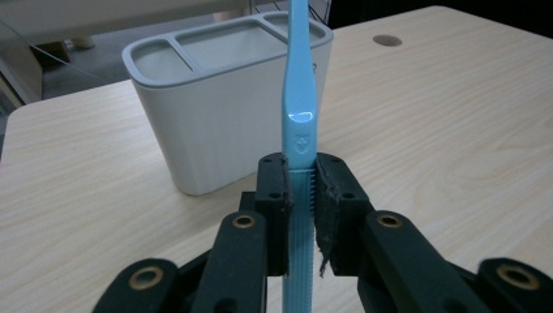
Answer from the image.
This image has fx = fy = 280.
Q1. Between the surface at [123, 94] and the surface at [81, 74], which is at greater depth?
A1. surface at [81, 74]

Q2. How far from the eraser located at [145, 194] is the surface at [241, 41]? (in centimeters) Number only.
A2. Not found.

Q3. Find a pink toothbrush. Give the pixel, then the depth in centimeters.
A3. No pink toothbrush in view.

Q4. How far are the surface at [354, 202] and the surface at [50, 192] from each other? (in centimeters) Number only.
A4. 27.8

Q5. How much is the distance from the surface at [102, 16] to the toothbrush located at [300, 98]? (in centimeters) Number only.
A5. 157.1

